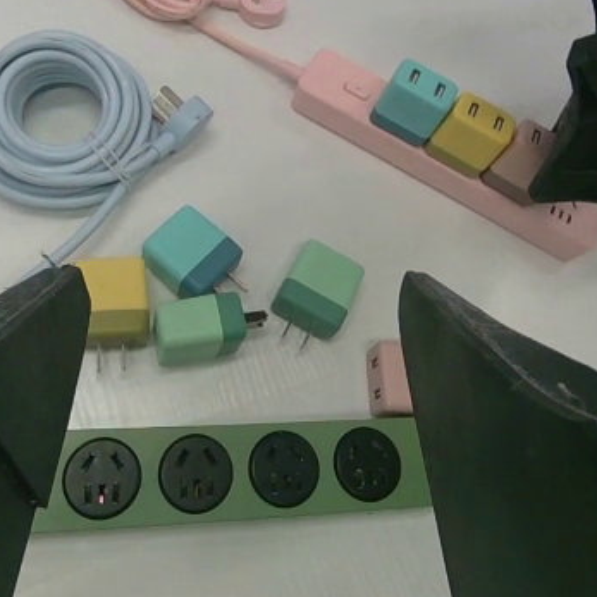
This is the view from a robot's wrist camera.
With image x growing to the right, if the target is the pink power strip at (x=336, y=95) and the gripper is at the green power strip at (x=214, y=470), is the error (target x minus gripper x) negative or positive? positive
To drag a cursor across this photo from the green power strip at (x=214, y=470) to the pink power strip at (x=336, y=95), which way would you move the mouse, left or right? right
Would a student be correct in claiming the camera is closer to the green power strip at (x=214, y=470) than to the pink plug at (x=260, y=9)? yes
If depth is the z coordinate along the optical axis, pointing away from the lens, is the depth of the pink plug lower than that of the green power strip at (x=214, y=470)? no
